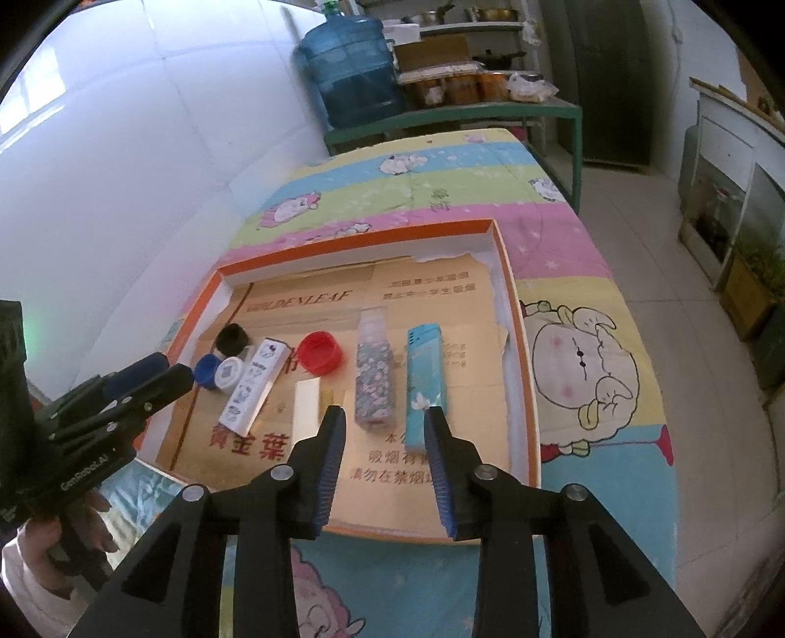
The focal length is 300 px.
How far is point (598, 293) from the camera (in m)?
0.19
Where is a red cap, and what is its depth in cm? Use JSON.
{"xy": [317, 351], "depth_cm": 21.3}
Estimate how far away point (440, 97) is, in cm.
71.0
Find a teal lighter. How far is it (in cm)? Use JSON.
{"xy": [426, 388], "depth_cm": 17.0}
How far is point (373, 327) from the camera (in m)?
0.20
